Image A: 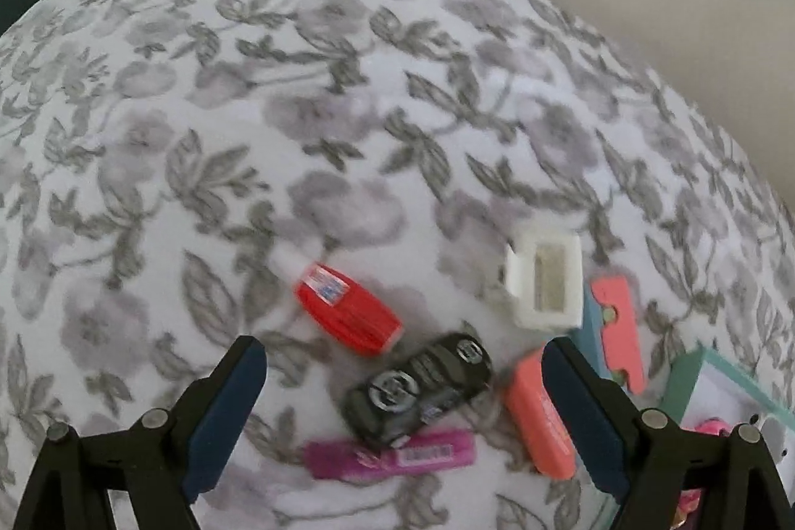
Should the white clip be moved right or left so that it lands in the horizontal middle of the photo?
Left
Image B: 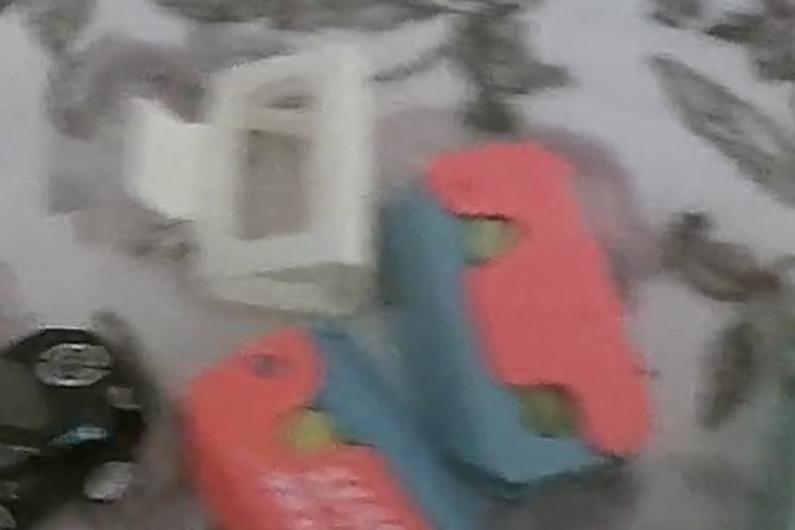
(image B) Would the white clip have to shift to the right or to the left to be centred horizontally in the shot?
Right
